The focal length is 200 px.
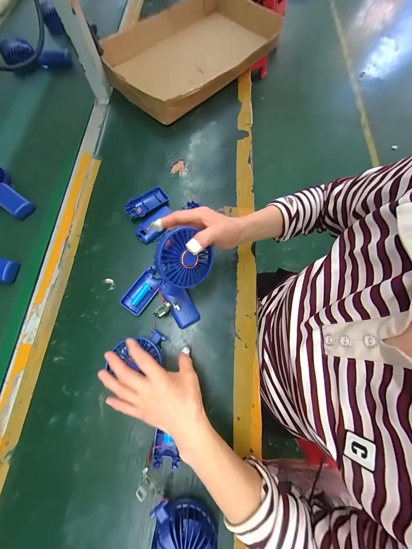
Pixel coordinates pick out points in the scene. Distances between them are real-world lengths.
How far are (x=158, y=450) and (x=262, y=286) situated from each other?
451 mm

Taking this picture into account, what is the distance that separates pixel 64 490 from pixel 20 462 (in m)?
0.082

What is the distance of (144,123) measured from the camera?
1.838ft

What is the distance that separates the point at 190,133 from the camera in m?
0.552

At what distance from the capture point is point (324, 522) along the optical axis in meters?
0.232

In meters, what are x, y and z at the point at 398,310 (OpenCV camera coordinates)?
(0.181, 0.034, 0.192)

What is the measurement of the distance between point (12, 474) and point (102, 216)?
1.536ft

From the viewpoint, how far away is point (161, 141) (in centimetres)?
57.3

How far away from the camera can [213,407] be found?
1.086ft

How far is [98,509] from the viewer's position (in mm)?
297

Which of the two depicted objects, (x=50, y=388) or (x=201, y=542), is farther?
(x=50, y=388)

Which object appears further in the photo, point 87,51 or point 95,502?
point 87,51

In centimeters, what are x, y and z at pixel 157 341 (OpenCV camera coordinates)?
(-8.4, 11.5, 33.9)

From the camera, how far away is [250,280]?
405 millimetres

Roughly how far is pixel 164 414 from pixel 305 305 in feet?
0.782

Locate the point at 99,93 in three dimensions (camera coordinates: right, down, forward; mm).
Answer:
(-306, -516, 554)

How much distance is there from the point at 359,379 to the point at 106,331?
378mm

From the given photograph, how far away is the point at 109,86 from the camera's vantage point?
0.568 m

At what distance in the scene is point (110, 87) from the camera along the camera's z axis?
0.573 meters

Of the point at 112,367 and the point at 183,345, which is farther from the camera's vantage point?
the point at 183,345

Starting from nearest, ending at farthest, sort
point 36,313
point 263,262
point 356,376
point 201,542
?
1. point 356,376
2. point 201,542
3. point 36,313
4. point 263,262

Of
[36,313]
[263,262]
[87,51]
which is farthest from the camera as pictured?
[263,262]

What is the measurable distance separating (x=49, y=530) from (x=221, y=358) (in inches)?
13.24
